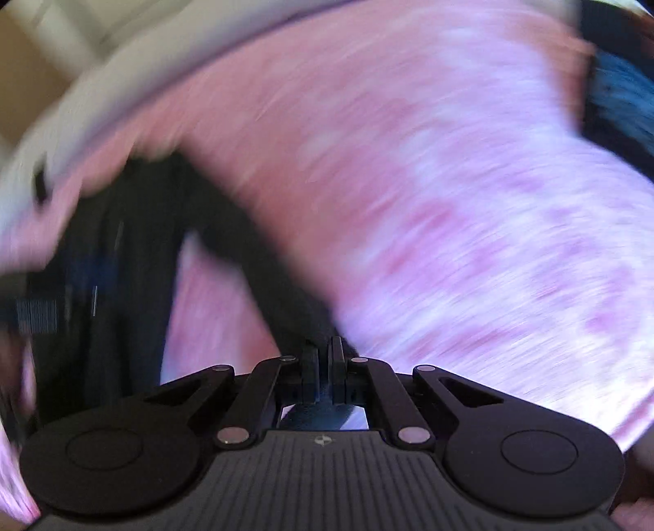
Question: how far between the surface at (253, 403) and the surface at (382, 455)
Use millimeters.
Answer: 34

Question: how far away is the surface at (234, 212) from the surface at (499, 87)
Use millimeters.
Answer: 371

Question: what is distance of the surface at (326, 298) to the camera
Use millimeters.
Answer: 243

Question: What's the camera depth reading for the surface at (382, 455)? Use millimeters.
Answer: 53

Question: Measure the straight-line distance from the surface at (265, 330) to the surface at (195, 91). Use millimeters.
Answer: 565

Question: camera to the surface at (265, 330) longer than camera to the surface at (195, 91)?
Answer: no

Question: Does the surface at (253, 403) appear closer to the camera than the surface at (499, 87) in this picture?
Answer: yes

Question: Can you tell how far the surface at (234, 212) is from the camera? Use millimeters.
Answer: 288

